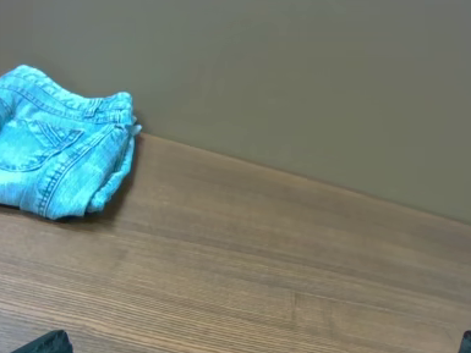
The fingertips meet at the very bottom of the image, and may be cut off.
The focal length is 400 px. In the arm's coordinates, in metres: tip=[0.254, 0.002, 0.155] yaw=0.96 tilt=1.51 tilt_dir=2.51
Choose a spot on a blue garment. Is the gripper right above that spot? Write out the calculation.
Blue garment: at (21, 144)
Spot straight below the gripper: below the picture
Gap right in the picture ≈ -0.233 m
Gap up in the picture ≈ 0.338 m
Picture right, in the arm's axes = (cos(yaw), sin(yaw)) = (cos(0.96), sin(0.96)) = (0.574, 0.819)
Picture up, in the arm's axes = (-sin(yaw), cos(yaw)) = (-0.819, 0.574)
Move = gap right × picture right + gap up × picture up = -0.233 × (0.574, 0.819) + 0.338 × (-0.819, 0.574) = (-0.411, 0.003) m
New position = tip + move = (0.254, 0.002) + (-0.411, 0.003) = (-0.157, 0.005) m
Distance to move = √((-0.411)² + 0.003²) = 0.411 m
Lined up (within 0.02 m)? 0.411 ≥ 0.02, so no
